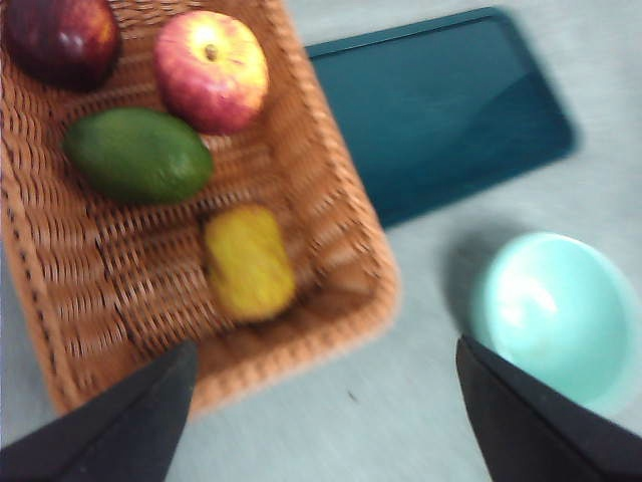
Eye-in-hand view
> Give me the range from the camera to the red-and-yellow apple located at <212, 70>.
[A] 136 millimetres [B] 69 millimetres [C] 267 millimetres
C
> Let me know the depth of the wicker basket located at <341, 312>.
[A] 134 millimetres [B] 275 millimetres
B
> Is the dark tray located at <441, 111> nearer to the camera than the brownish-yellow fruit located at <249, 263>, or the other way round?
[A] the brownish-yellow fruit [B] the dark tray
A
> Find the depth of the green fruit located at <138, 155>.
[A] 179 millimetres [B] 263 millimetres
B
